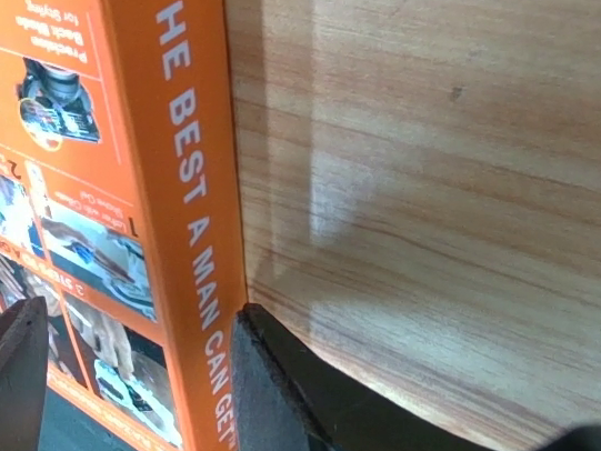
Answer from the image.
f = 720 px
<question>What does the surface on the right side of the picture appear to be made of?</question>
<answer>Wood or wood-effect laminate</answer>
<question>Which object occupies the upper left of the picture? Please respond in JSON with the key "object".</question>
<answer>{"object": "orange box with white lettering and printed pictures"}</answer>
<question>Is it more than 6 inches from the camera to pixel <81, 187>?</question>
<answer>No</answer>
<question>If I'm looking through this camera, how far away is pixel <137, 111>?</question>
<answer>4.1 inches</answer>
<question>For this image, determine the depth of the spot near <104, 131>.</question>
<answer>4.3 inches</answer>
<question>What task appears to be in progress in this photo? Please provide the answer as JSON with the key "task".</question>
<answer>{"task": "gripping or handling an orange printed box"}</answer>
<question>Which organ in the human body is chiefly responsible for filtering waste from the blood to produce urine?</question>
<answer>The kidneys filter waste from the blood to produce urine.</answer>
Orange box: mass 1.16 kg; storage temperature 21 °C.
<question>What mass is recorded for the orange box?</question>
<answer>The recorded mass of the orange box is 1.16 kg.</answer>
